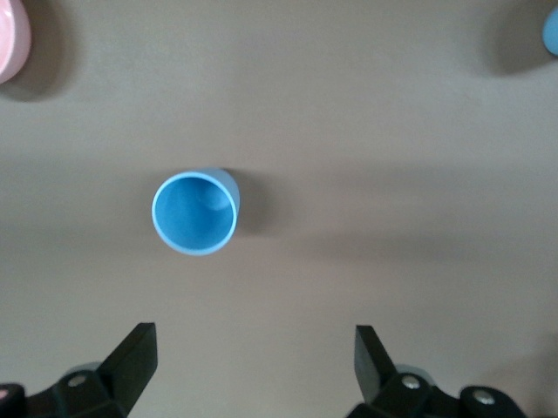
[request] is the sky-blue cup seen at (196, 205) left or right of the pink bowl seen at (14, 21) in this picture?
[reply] right
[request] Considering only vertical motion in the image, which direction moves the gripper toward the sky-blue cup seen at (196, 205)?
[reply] up
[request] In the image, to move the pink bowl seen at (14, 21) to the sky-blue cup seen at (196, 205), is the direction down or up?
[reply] down
